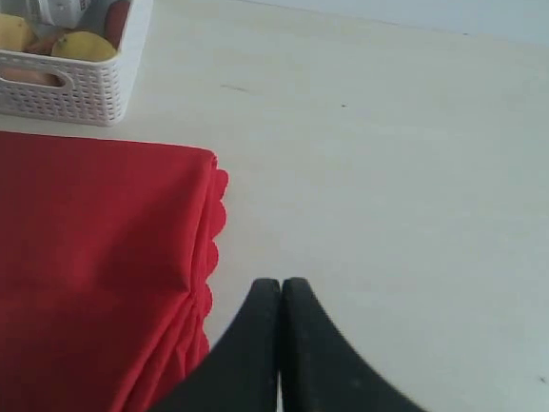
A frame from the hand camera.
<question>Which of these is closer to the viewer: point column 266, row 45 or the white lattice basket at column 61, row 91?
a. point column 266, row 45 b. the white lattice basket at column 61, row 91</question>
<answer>b</answer>
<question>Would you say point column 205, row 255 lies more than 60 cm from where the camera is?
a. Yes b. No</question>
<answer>b</answer>
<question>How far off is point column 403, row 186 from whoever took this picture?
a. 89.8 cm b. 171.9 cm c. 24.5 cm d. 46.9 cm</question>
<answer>d</answer>
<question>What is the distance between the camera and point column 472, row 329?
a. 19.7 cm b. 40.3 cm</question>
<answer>b</answer>
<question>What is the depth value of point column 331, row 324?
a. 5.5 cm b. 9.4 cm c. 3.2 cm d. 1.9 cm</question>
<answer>b</answer>
